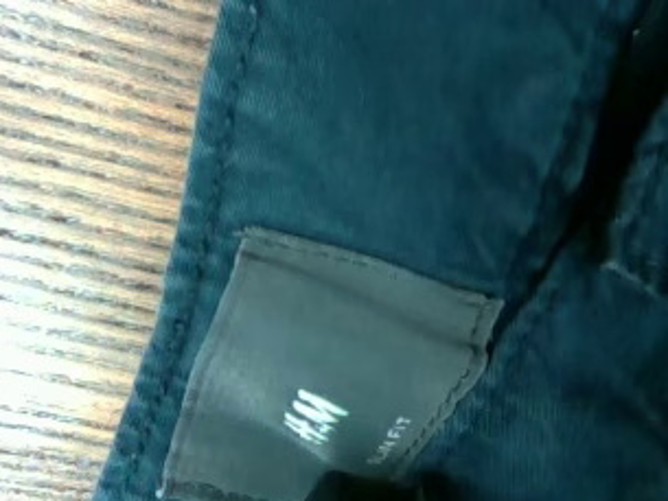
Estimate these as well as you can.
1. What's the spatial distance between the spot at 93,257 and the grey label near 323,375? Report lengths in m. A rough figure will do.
approx. 0.03 m
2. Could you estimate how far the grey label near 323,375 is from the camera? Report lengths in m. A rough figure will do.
approx. 0.09 m
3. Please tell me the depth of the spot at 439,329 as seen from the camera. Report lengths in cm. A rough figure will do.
approx. 8 cm
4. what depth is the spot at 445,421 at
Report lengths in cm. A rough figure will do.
approx. 9 cm
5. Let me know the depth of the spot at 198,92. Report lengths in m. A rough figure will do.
approx. 0.08 m
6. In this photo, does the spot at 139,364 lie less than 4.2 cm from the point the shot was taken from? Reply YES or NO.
NO
